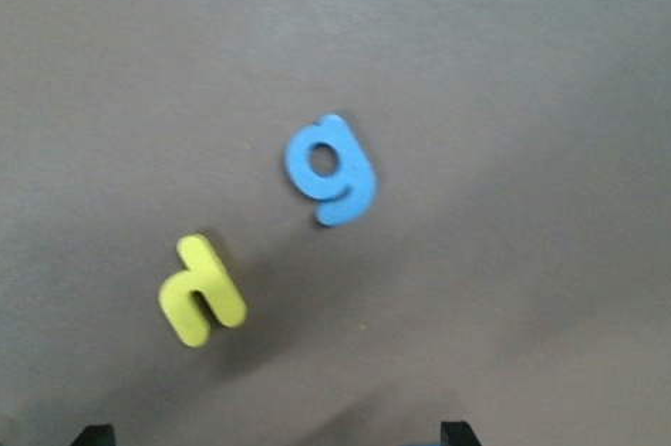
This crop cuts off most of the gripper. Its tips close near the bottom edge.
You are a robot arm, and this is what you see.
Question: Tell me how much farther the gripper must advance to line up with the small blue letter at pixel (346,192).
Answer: 1.0 inches in the pointing direction.

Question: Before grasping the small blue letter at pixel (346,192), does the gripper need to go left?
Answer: Nope.

